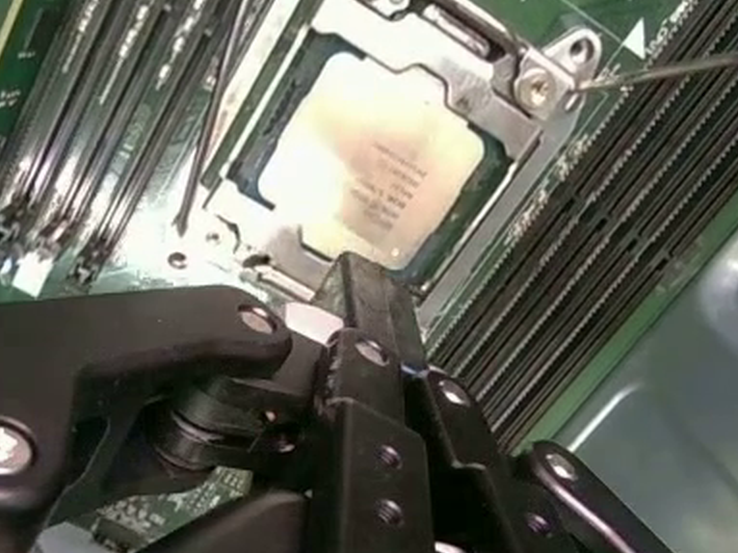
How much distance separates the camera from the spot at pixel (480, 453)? 11.3 centimetres.
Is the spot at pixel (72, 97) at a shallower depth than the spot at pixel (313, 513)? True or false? False.
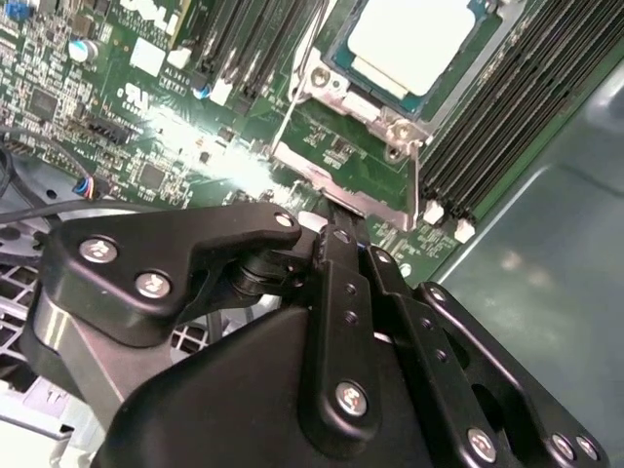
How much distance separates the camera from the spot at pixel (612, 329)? 12.8 centimetres.
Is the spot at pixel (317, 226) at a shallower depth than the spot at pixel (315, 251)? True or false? False.
